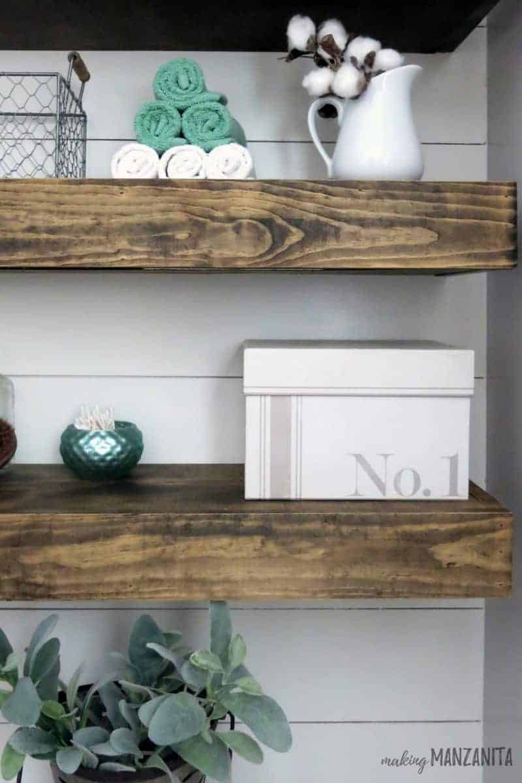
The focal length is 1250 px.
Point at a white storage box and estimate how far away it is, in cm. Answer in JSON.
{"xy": [357, 419], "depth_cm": 153.4}
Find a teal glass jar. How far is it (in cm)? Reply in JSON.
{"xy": [102, 451], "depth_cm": 162.7}
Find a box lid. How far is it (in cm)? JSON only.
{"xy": [357, 368], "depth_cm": 152.9}
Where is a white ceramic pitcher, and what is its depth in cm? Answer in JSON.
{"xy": [375, 130], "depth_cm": 153.1}
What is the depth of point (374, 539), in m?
1.485
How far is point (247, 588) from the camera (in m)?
1.488
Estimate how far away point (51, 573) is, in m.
1.480
